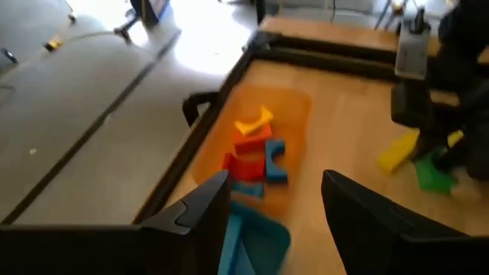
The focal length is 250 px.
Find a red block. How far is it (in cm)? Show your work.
Pixel: (245, 170)
Edge pixels: (223, 165), (264, 169)
Apparent size = √((264 − 223)² + (169 − 165)²) = 41 px
Actual size ≈ 5.8 cm
Depth = focal length × actual size ÷ apparent size = 250 × 5.8 ÷ 41 = 35.4 cm
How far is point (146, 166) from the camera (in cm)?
142.5
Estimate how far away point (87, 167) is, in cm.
146.1
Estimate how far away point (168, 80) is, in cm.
187.6
